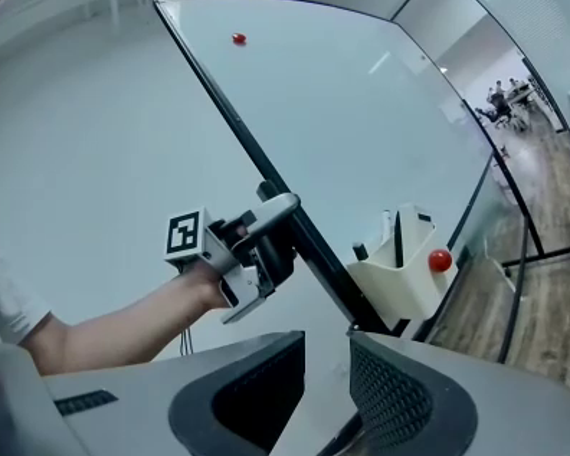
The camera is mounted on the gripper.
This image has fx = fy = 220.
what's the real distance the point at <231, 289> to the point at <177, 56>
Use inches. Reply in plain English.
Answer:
I get 67.9 inches.
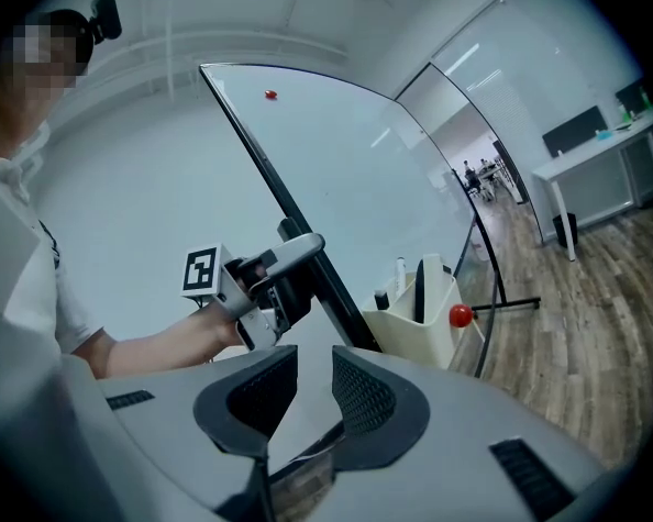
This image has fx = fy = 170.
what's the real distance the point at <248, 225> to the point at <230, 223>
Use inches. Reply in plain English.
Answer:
I get 4.7 inches.
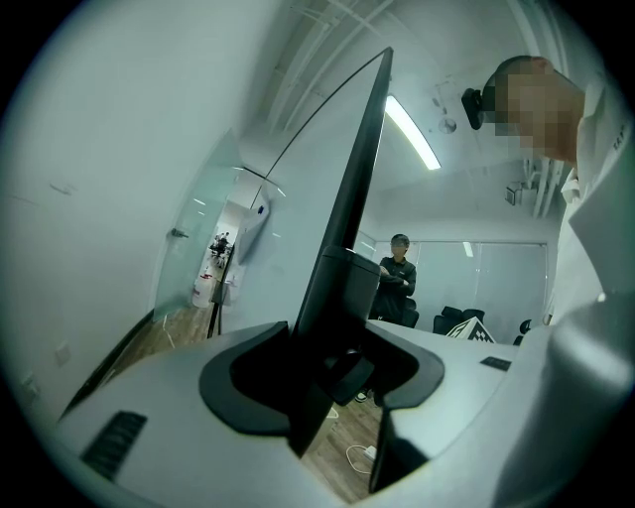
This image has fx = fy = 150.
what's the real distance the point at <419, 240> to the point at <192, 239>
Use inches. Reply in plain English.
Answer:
I get 149.4 inches.
